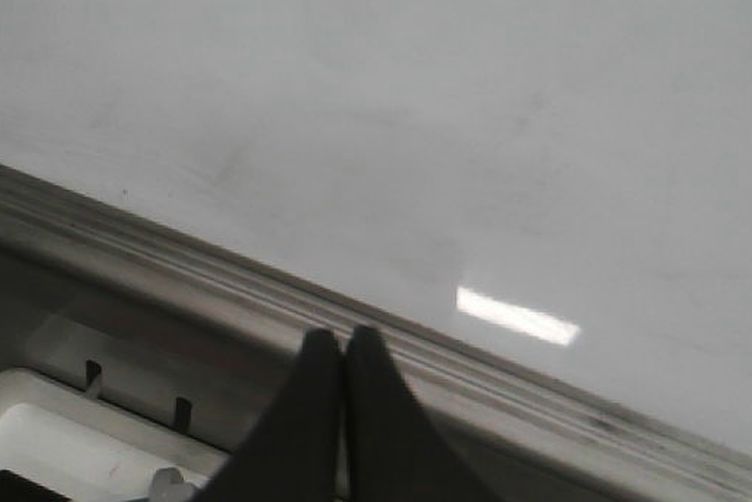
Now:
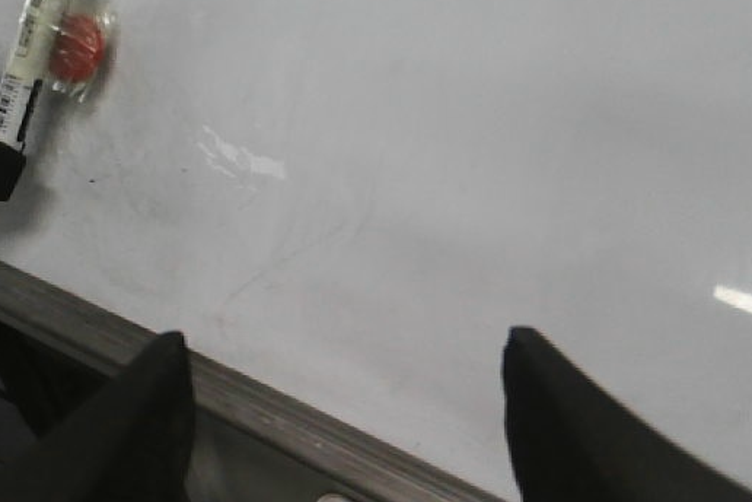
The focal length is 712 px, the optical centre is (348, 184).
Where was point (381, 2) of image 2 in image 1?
out of view
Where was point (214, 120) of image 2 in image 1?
out of view
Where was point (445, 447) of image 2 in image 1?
[161, 193]
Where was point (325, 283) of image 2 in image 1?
out of view
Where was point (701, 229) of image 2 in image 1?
out of view
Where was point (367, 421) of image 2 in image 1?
[54, 166]
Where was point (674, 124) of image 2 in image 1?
out of view
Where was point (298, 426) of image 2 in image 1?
out of view
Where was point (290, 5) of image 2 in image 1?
out of view
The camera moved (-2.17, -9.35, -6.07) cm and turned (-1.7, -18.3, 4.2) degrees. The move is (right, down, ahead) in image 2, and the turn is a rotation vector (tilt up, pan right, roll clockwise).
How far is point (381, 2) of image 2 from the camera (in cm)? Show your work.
Same point in image 1: out of view, so can't triangulate
Estimated depth ≈ 26.5 cm
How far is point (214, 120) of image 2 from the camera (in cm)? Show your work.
Same point in image 1: out of view, so can't triangulate
Estimated depth ≈ 29.4 cm
